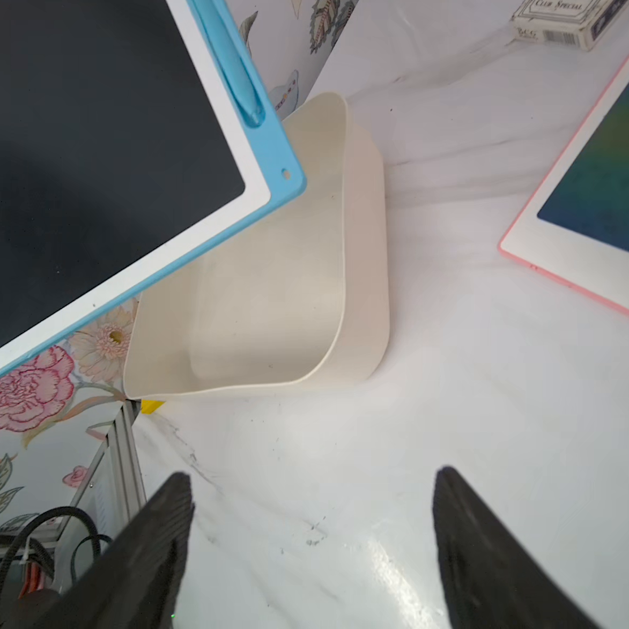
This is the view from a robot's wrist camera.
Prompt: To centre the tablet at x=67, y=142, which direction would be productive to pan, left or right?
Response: Left.

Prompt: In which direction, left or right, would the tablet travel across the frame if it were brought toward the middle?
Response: Right.

